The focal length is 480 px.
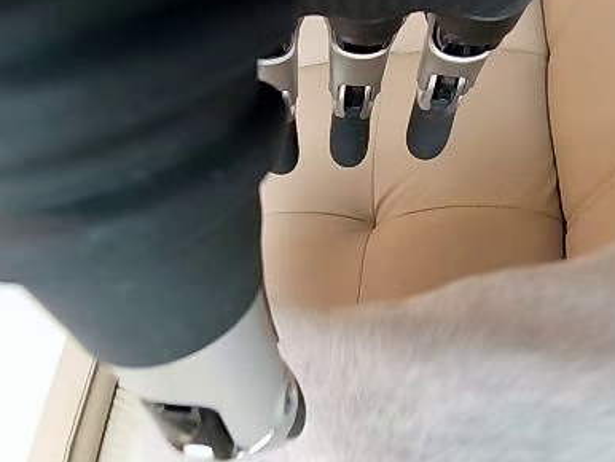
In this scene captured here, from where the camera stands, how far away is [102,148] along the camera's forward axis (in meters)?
0.05

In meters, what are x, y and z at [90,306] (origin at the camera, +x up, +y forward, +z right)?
(-0.010, 0.064, -0.028)

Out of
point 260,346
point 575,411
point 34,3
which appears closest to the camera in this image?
point 34,3

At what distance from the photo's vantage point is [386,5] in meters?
0.08

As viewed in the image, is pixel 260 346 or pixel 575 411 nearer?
pixel 260 346

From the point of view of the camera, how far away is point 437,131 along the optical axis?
6.64 inches

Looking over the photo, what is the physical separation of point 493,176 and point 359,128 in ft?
1.19

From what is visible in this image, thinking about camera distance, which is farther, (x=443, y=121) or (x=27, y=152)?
(x=443, y=121)

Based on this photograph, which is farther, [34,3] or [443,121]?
[443,121]

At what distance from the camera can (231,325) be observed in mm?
77

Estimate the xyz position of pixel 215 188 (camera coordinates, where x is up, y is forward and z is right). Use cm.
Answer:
(0.6, 6.2, -1.2)

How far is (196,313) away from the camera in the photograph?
71 mm

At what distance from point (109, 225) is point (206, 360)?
28 millimetres

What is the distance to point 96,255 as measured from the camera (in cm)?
5.9

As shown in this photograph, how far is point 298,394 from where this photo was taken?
0.10 m

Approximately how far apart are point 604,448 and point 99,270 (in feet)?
0.54

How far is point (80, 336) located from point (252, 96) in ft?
0.14

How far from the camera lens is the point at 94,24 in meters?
0.04

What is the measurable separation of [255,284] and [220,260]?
0.44 inches

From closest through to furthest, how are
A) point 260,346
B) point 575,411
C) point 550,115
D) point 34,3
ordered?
1. point 34,3
2. point 260,346
3. point 575,411
4. point 550,115

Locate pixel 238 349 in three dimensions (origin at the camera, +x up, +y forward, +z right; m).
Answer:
(-0.019, 0.079, -0.011)

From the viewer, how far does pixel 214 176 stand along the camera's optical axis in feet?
0.20

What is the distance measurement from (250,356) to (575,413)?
132 mm
